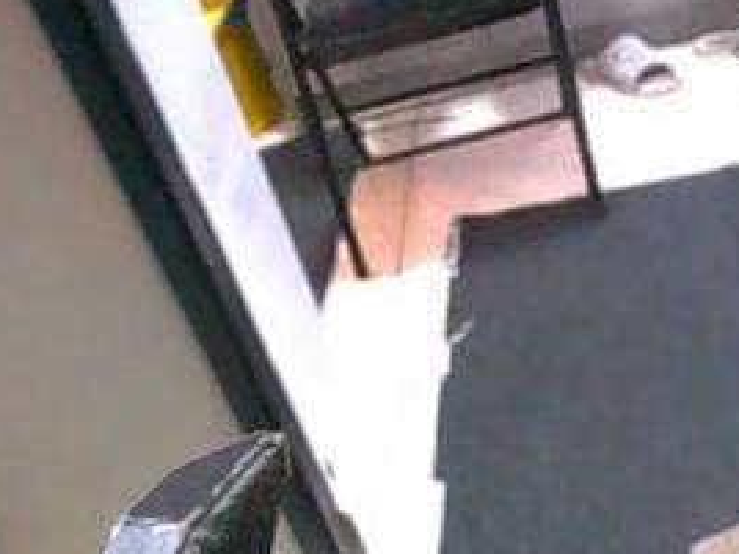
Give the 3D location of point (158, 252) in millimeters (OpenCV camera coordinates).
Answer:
(-170, -19, 945)

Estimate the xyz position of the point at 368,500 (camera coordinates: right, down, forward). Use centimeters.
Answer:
(0.0, 24.6, 122.9)

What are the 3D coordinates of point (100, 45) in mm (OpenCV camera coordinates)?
(-202, -175, 889)

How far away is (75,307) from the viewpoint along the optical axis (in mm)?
888

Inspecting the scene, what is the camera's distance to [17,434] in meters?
0.858

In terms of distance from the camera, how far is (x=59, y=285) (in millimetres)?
877

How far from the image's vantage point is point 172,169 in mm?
945

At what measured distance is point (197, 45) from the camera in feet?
3.404

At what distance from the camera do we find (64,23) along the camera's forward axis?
865 mm

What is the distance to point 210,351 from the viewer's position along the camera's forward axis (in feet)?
3.240

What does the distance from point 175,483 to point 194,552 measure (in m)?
0.013

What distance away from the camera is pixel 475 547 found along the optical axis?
116.2 centimetres

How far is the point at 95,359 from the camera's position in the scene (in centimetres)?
90.2

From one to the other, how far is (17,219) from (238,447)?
784mm
